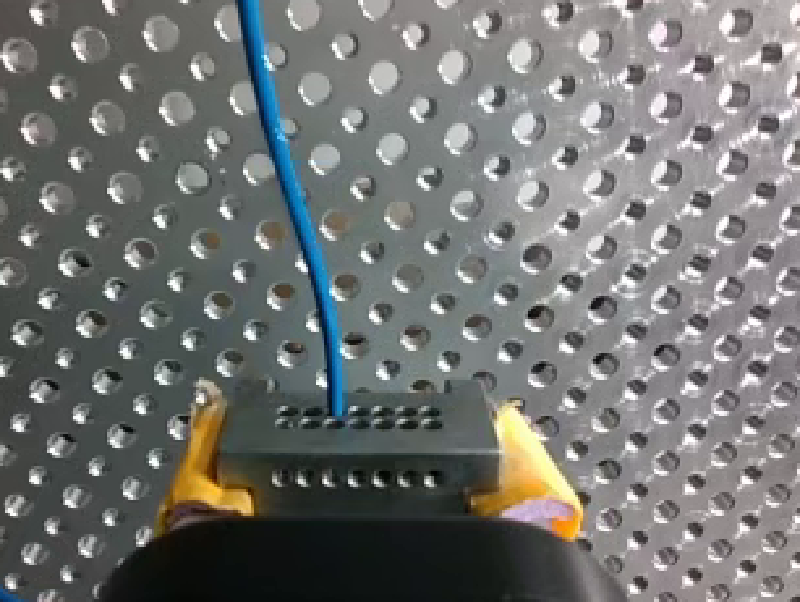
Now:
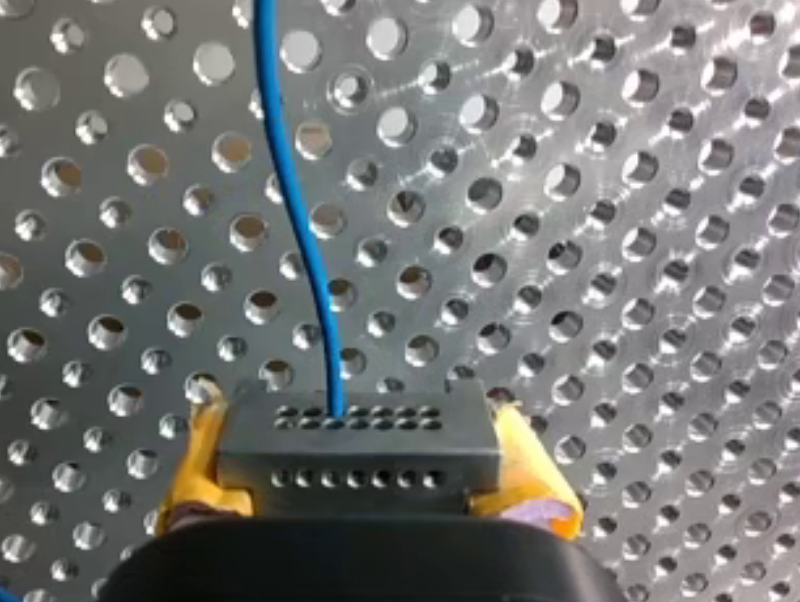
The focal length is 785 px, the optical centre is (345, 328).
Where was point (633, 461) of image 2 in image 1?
[663, 483]
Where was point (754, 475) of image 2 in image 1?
[770, 498]
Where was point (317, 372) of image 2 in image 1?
hidden
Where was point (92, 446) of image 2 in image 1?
hidden
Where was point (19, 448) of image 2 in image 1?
hidden
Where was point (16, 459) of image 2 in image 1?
hidden
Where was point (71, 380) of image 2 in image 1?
hidden
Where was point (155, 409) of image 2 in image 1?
hidden
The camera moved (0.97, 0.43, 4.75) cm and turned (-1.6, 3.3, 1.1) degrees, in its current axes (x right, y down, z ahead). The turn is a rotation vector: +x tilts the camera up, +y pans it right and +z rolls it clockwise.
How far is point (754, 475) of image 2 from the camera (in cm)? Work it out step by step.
Same point in image 1: (770, 498)
Lens distortion: small
Corrected for the turn = (770, 498) rotated by (1.6, -3.3, -1.1) degrees = (714, 463)
Shift in x = 714 - 754 = -40 px
Pixels from centre = 714 - 345 = 369 px
Depth = (focal length * move right - pixels from centre * move ahead) / shift = (785 * 0.97 - 369 * 4.75) / (-40) = (761.45 - 1752.75) / (-40) = -991.3 / (-40) = 24.8 cm
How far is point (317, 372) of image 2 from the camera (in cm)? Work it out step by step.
Same point in image 1: hidden, so can't triangulate
Depth: about 21.3 cm
